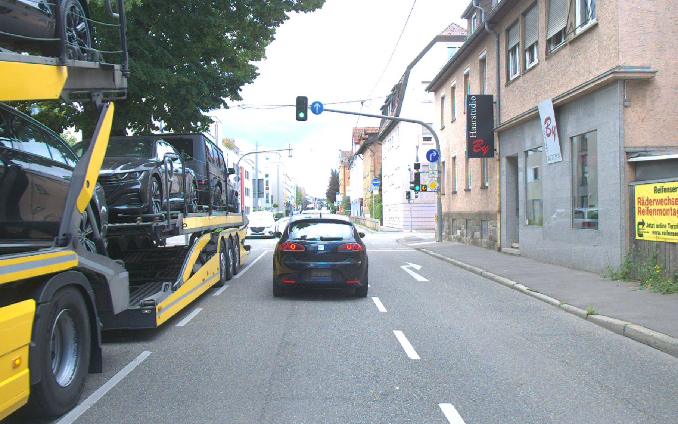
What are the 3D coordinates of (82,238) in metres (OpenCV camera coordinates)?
(-2.26, 0.23, 5.33)

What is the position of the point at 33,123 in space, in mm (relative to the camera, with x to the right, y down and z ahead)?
(-2847, -781, 5619)

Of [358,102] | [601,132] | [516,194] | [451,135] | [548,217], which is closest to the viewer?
[601,132]

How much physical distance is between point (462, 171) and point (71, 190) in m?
20.9

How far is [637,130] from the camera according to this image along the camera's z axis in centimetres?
1202

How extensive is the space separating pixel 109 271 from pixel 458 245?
18658mm

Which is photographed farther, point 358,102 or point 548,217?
point 358,102

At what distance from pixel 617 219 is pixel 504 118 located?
7.74m

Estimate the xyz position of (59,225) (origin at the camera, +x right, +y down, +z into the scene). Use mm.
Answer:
(-2239, 98, 4848)

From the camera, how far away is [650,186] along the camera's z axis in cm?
1127

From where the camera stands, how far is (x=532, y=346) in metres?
7.13

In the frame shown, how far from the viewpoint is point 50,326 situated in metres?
4.41

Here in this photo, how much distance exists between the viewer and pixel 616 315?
857 cm

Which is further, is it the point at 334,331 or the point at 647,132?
the point at 647,132

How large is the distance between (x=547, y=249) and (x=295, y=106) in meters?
14.7

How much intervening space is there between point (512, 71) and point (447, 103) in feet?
29.6

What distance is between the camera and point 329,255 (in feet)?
33.1

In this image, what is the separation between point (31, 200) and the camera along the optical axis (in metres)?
5.00

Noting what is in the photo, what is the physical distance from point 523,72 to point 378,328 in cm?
1189

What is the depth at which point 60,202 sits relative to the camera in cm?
545

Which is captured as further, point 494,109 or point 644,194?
point 494,109

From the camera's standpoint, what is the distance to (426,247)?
2379 centimetres

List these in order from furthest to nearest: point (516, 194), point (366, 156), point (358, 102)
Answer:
1. point (366, 156)
2. point (358, 102)
3. point (516, 194)
